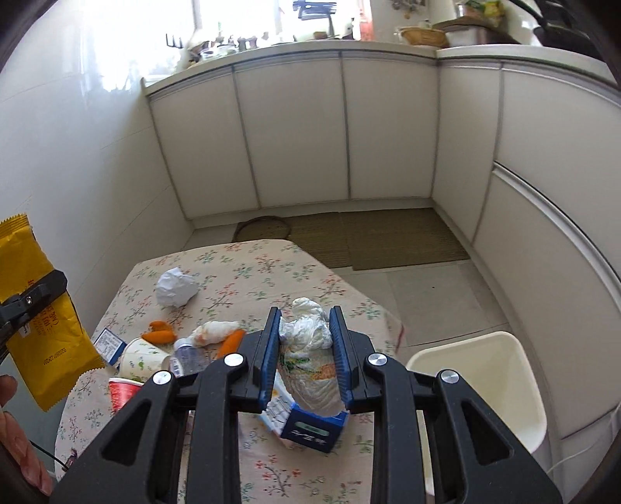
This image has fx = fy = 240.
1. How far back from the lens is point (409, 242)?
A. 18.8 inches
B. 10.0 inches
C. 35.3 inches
C. 35.3 inches
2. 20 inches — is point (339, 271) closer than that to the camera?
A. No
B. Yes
A. No
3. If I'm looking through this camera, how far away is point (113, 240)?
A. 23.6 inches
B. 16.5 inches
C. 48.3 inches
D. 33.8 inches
A. 23.6 inches
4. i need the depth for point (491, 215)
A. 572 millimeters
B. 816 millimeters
A. 572 millimeters
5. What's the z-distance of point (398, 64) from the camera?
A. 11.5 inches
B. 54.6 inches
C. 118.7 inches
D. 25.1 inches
D. 25.1 inches
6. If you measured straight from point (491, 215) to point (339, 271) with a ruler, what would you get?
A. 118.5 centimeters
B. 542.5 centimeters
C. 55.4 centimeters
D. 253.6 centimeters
C. 55.4 centimeters
